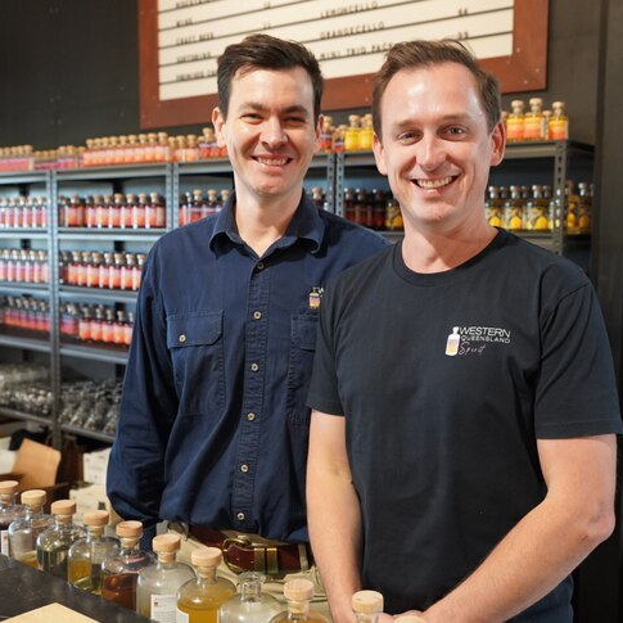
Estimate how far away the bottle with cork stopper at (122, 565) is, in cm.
134.3
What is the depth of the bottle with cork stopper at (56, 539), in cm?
142.8
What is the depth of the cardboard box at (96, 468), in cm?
432.8
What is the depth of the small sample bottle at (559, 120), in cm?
308.8
